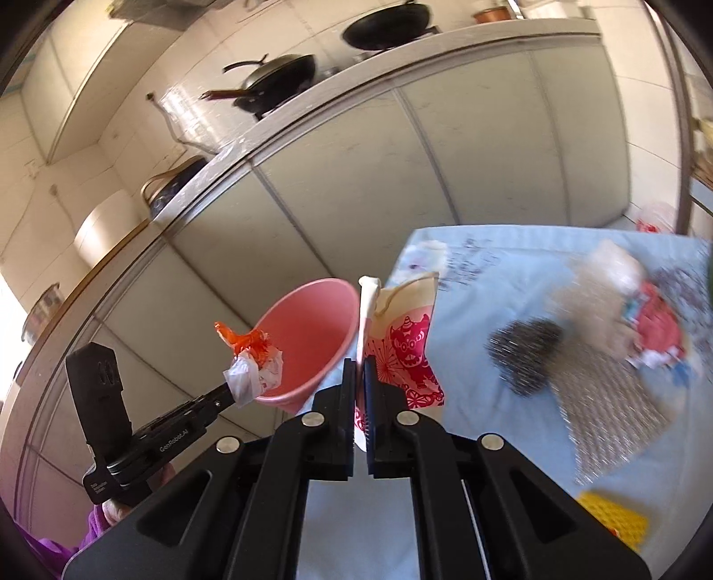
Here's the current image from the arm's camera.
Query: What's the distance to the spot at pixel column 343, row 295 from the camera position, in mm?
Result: Its depth is about 427 mm.
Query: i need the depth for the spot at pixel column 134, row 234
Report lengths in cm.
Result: Depth: 56.1 cm.
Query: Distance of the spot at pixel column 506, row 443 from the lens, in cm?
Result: About 6.3 cm.
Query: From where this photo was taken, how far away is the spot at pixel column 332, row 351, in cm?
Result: About 53.4 cm from the camera.
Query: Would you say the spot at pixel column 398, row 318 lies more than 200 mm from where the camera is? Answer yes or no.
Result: no
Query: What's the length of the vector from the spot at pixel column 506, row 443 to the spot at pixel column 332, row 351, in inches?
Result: 19.1 in or so.
